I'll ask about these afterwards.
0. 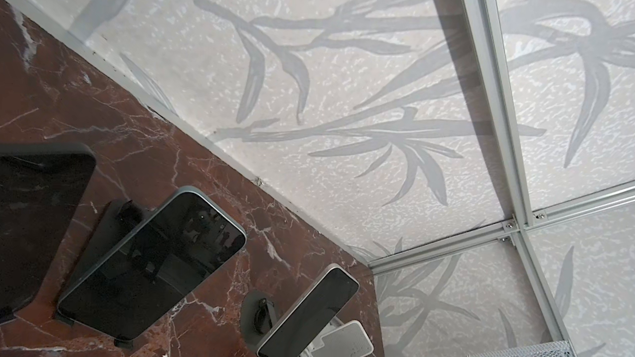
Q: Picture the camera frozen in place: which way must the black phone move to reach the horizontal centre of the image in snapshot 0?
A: right
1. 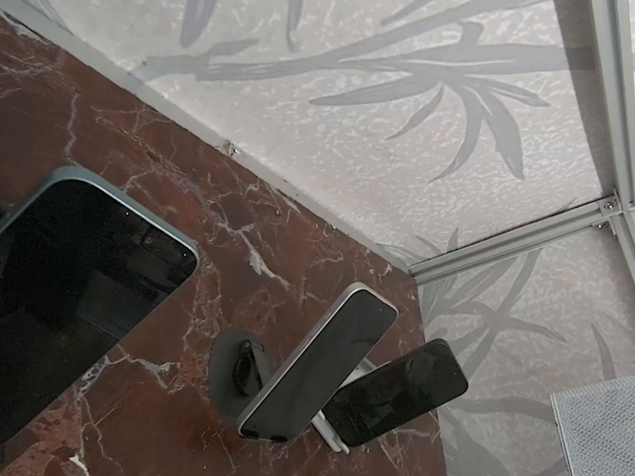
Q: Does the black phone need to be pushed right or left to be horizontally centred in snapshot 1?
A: left
